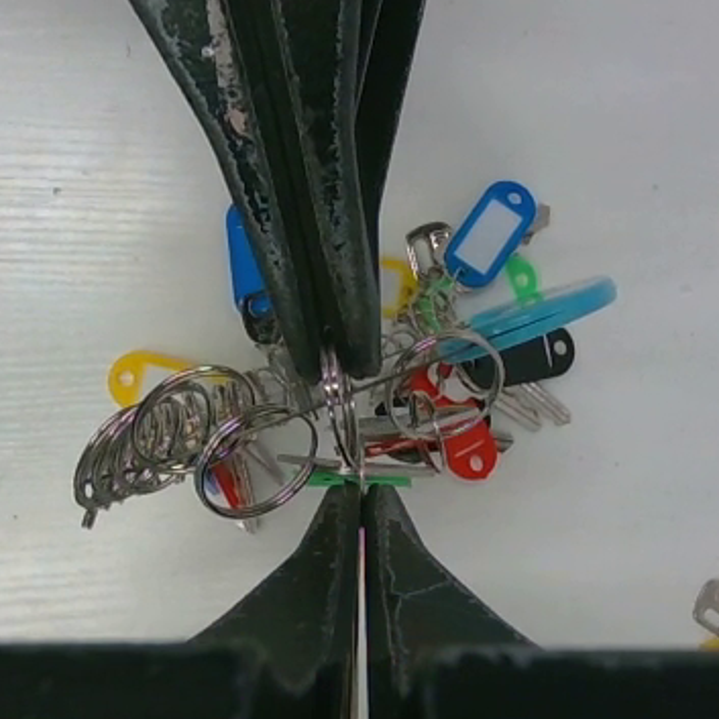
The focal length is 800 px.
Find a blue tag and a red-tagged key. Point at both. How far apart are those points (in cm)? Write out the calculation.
Blue tag: pixel (500, 223), depth ≈ 30.6 cm
Red-tagged key: pixel (471, 453), depth ≈ 29.7 cm
Gap across the image ≈ 8.9 cm
Depth gap = 30.6 - 29.7 = 0.9 cm
Straight-line distance = √(gap across the image² + depth gap²) = √(8.9² + 0.9²) = 8.9 cm
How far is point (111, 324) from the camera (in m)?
0.287
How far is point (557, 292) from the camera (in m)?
0.315
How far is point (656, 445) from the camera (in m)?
0.323
